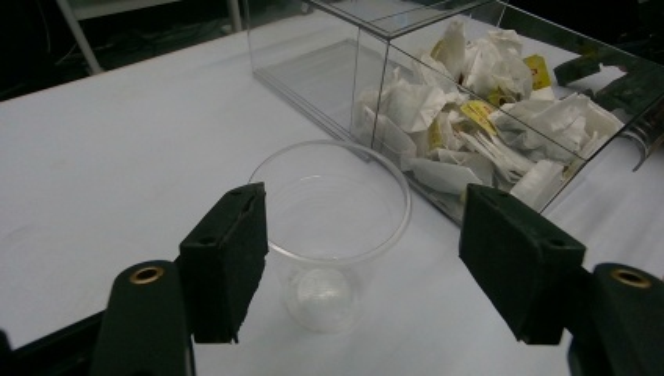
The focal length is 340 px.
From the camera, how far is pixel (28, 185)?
Maybe 264 mm.
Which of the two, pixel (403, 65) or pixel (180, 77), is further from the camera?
Pixel (180, 77), by depth.
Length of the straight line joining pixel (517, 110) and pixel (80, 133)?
Around 369 mm, point to point.
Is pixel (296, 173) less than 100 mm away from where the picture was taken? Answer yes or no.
no
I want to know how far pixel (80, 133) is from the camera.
About 309 mm from the camera.
